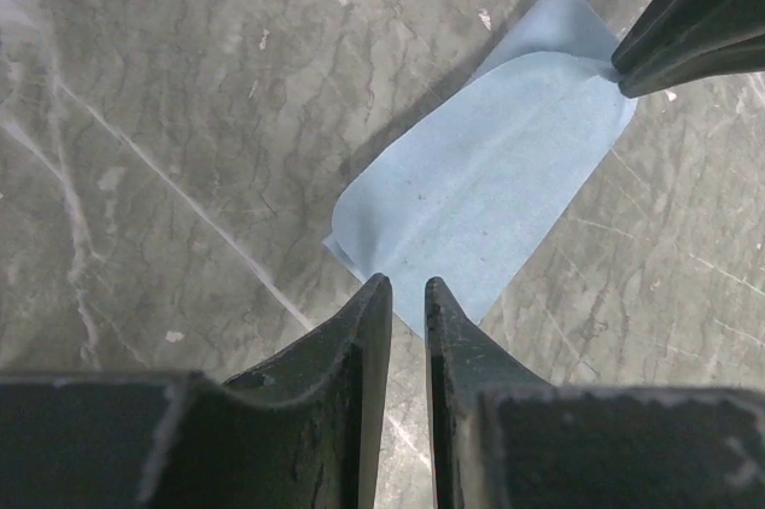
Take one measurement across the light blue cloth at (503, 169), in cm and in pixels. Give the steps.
Actual size: about 6.6 cm
Endpoints: (440, 106), (554, 221)
Apparent size = sqrt((554 - 440)^2 + (221 - 106)^2) = 162 px
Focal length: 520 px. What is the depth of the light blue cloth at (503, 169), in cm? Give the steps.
Depth = focal length * actual size / apparent size = 520 * 6.6 / 162 = 21.2 cm
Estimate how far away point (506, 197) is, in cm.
20.7
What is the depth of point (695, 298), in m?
0.241
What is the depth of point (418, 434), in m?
0.200
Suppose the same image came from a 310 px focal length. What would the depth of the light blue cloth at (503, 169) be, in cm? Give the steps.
Depth = focal length * actual size / apparent size = 310 * 6.6 / 162 = 12.6 cm
